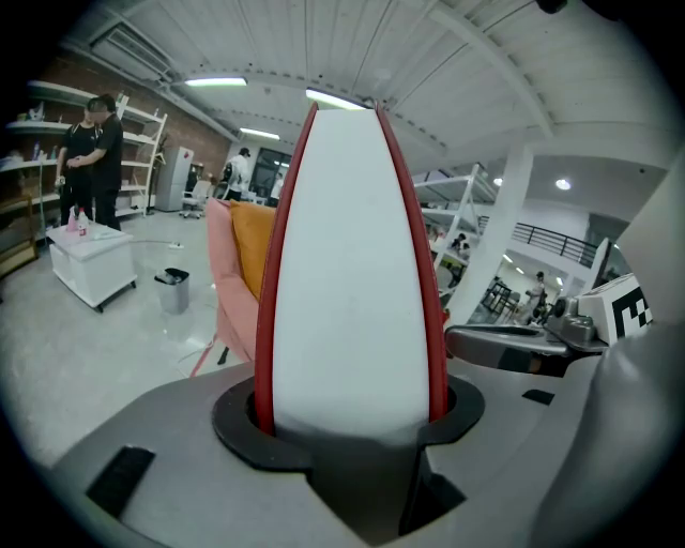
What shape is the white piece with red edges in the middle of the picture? It is a tall panel that narrows toward the top.
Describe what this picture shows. A fisheye view from a gripper shows a large indoor workspace with shelves, a pink seat, a trash bin, a white cart and several people in the background.
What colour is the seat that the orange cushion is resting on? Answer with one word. Pink
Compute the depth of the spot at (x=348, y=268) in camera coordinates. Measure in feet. 0.2
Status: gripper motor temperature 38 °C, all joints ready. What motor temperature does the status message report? 38 °C
